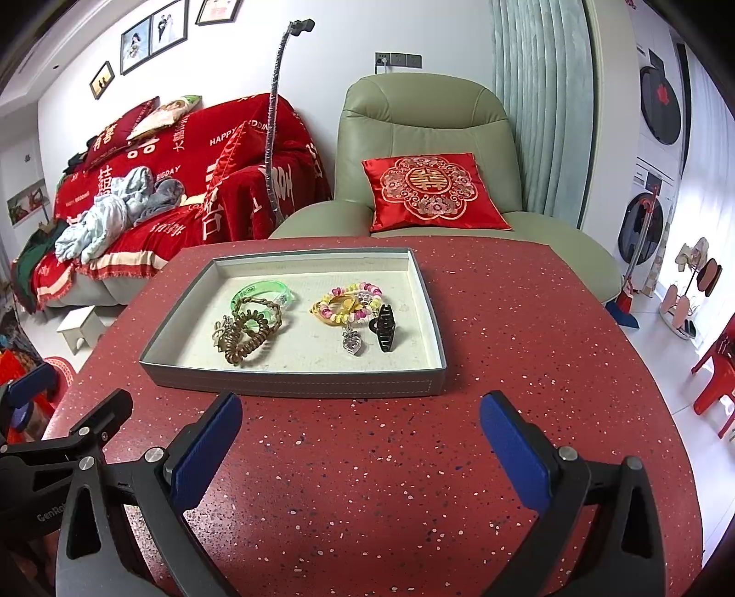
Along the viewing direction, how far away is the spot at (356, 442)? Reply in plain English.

Estimated at 20 centimetres.

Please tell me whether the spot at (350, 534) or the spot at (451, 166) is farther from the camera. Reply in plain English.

That's the spot at (451, 166).

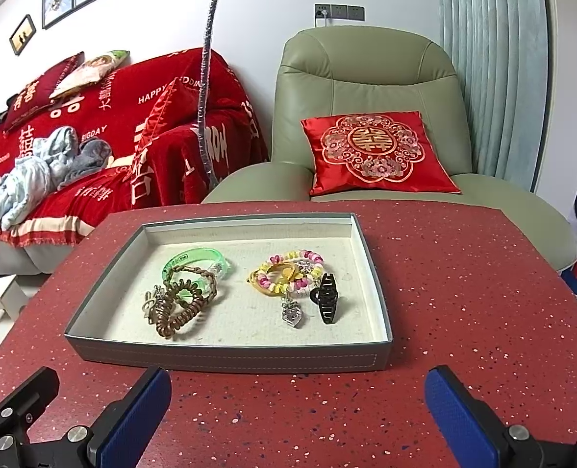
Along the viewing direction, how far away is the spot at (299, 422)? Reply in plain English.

Estimated at 18 centimetres.

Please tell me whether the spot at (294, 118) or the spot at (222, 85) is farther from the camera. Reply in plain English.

That's the spot at (222, 85).

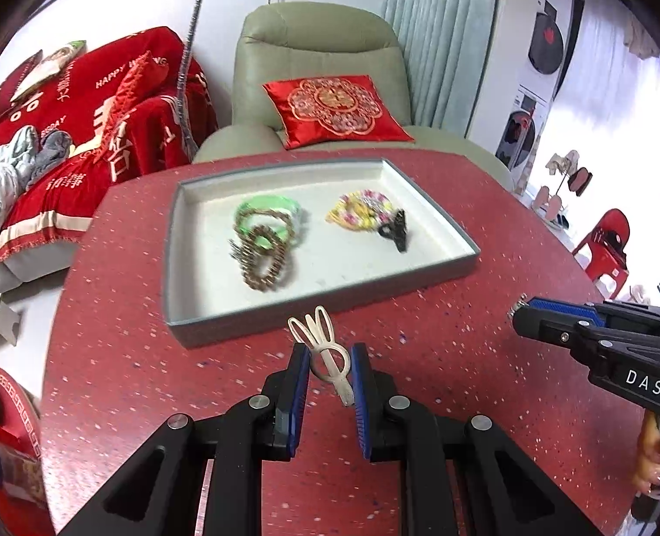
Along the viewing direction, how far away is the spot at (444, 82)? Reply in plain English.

Estimated at 90 centimetres.

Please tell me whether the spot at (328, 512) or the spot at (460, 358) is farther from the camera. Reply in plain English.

That's the spot at (460, 358).

